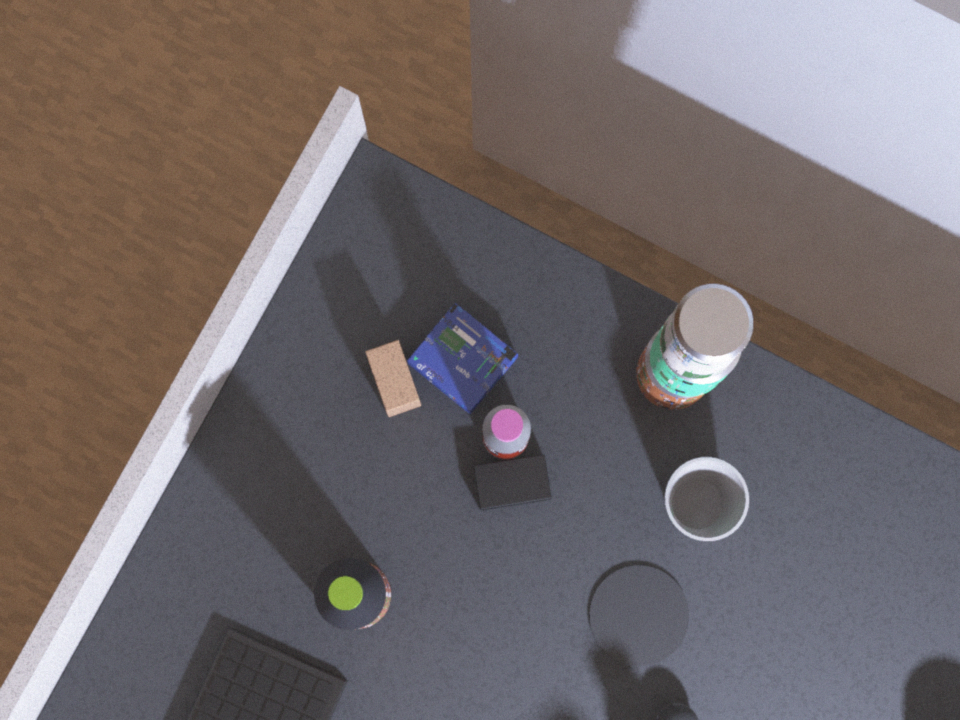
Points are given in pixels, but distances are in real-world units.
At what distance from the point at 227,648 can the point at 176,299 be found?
1103 mm

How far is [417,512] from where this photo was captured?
72.75 inches

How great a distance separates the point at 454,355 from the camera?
1.842 metres

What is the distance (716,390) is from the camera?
6.115ft

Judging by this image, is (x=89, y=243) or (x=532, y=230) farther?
(x=89, y=243)

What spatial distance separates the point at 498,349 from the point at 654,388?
16.9 cm

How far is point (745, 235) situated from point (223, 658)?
1050 mm

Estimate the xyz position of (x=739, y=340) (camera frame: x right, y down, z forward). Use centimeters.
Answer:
(21.5, -1.6, 152.5)

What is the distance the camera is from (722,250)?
266.5 cm

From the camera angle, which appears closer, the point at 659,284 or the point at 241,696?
the point at 241,696

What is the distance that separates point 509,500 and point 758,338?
108.6 centimetres

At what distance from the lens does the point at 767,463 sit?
185.4 centimetres

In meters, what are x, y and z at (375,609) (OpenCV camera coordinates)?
(-0.097, 0.231, 1.701)

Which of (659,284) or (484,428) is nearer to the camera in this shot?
(484,428)

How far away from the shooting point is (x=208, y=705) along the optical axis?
1806 mm

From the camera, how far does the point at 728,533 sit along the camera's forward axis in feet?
5.766

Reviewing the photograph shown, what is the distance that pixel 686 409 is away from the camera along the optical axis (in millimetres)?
1861
